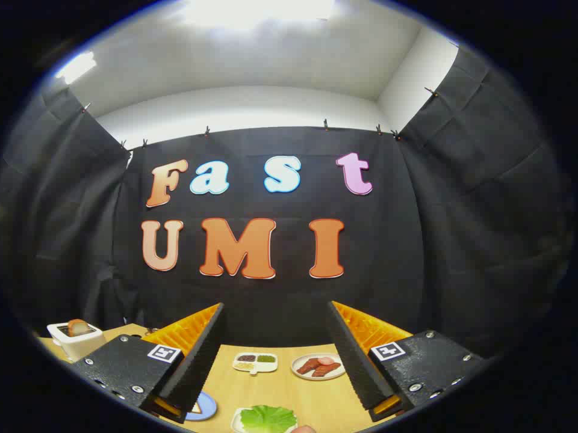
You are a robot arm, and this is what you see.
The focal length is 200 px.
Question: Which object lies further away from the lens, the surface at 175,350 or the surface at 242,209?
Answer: Depth comparison of the surface at 175,350 and the surface at 242,209: the farther is the surface at 242,209.

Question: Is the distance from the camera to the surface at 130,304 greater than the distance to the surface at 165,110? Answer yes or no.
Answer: No

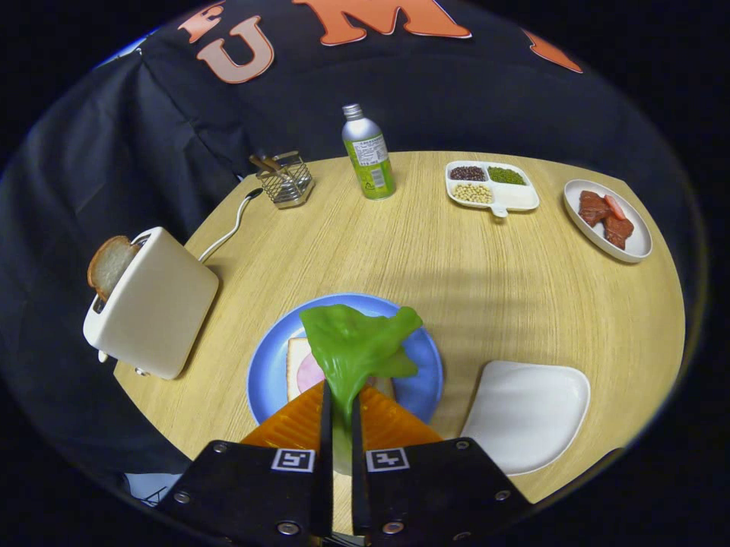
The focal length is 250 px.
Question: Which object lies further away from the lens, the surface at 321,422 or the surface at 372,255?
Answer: Depth comparison of the surface at 321,422 and the surface at 372,255: the farther is the surface at 372,255.

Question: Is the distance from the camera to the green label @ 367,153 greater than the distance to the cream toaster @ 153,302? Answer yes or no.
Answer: Yes

